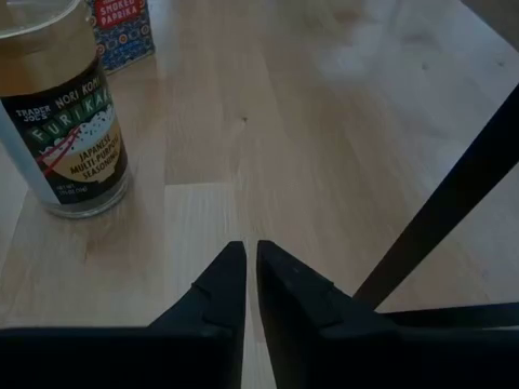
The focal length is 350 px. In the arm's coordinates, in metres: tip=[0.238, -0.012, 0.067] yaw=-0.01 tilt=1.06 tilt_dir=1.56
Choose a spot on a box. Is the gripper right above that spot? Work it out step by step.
Box: at (121, 25)
Going straight down, the gripper lands at: (235, 341)
Gap right in the image ≈ -0.090 m
Gap up in the image ≈ 0.235 m
Image right, in the arm's axes = (cos(yaw), sin(yaw)) = (cos(-0.01), sin(-0.01)) = (1.000, -0.010)
Image up, in the arm's axes = (-sin(yaw), cos(yaw)) = (0.010, 1.000)
Move = gap right × image right + gap up × image up = -0.090 × (1.000, -0.010) + 0.235 × (0.010, 1.000) = (-0.088, 0.236) m
Goal = tip + move = (0.238, -0.012) + (-0.088, 0.236) = (0.150, 0.224) m
Length of the move = √((-0.088)² + 0.236²) = 0.252 m
Lined up (within 0.02 m)? 0.252 ≥ 0.02, so no
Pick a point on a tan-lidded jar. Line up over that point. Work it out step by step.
Tan-lidded jar: at (15, 43)
Going straight down, the gripper lands at: (235, 341)
Gap right in the image ≈ -0.087 m
Gap up in the image ≈ 0.069 m
Image right, in the arm's axes = (cos(yaw), sin(yaw)) = (cos(-0.01), sin(-0.01)) = (1.000, -0.010)
Image up, in the arm's axes = (-sin(yaw), cos(yaw)) = (0.010, 1.000)
Move = gap right × image right + gap up × image up = -0.087 × (1.000, -0.010) + 0.069 × (0.010, 1.000) = (-0.086, 0.070) m
Goal = tip + move = (0.238, -0.012) + (-0.086, 0.070) = (0.152, 0.058) m
Length of the move = √((-0.086)² + 0.070²) = 0.111 m
Lined up before moving (within 0.02 m)? 0.111 ≥ 0.02, so no
